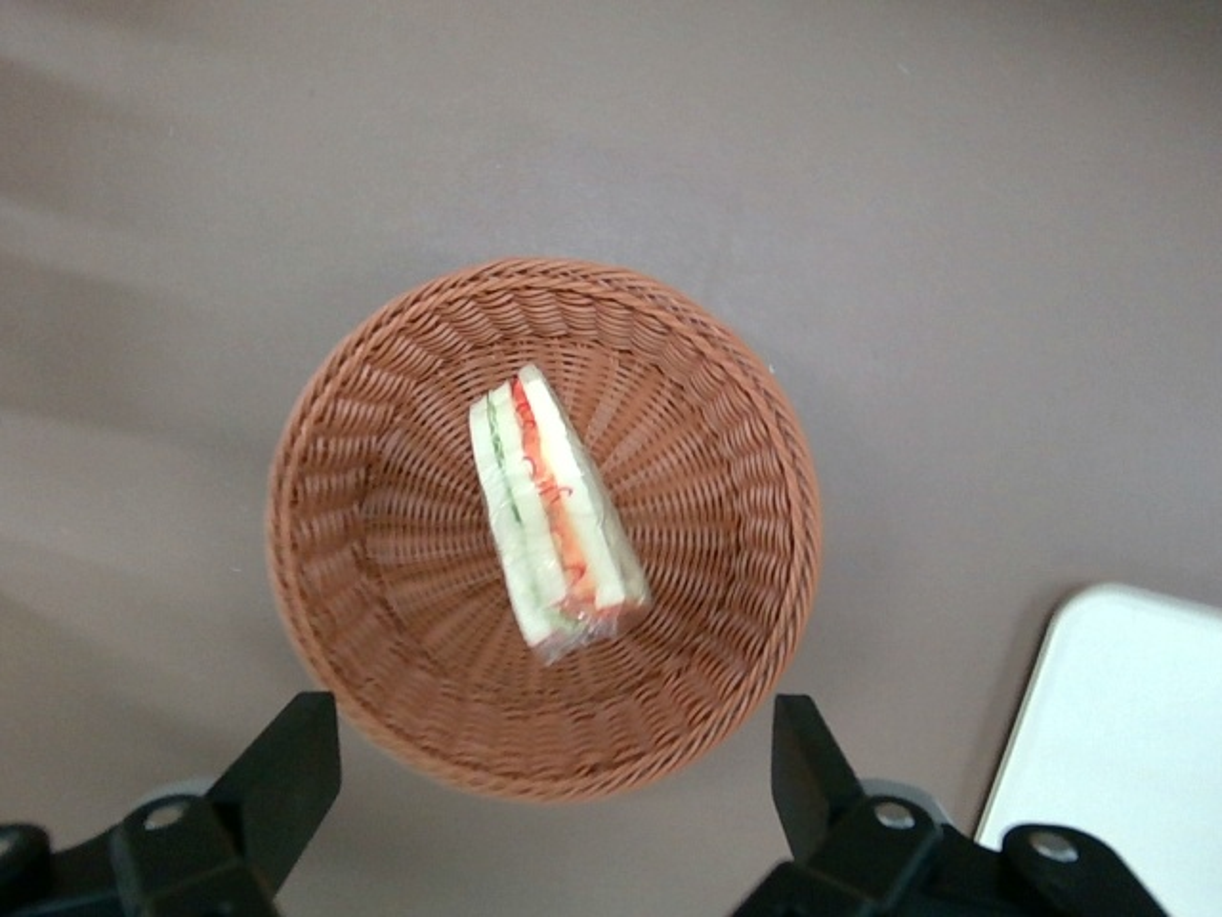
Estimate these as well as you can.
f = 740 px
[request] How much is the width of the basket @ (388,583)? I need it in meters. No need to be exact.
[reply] My estimate is 0.29 m.
